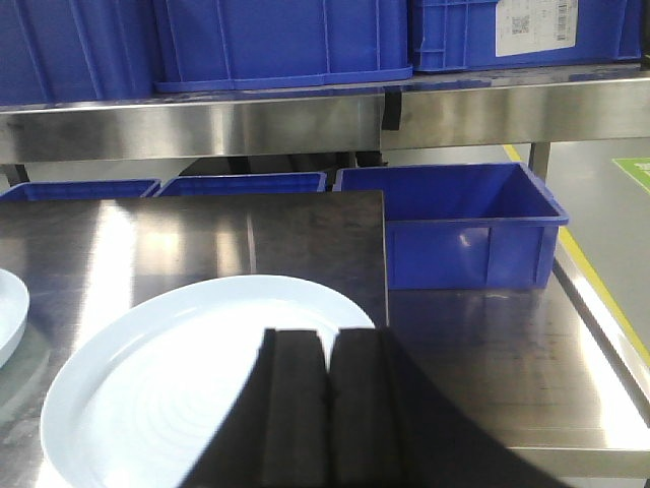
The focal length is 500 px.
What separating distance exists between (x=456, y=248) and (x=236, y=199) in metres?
0.628

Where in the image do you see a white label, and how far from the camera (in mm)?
(531, 25), 657 mm

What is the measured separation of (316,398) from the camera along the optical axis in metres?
0.091

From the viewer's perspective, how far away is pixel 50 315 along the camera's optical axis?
0.387 meters

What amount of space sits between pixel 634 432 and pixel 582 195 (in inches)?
56.90

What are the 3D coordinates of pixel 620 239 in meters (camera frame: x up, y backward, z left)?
(-0.045, -1.857, -1.086)

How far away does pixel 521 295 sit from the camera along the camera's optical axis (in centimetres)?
107.3

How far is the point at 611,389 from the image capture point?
860 mm

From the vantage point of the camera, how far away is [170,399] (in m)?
0.293

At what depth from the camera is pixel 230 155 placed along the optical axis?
1.822 feet

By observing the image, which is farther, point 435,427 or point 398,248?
point 398,248

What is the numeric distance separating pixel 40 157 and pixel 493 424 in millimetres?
773

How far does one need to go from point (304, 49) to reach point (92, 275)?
0.404 metres

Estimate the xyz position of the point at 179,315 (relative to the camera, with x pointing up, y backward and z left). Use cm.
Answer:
(-6.2, -35.4, 10.2)

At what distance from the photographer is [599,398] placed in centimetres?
84.5

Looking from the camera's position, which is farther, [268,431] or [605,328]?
[605,328]

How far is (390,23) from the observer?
656 mm

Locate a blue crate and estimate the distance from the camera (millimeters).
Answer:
(447, 42), 669 millimeters

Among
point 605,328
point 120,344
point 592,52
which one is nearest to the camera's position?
point 120,344
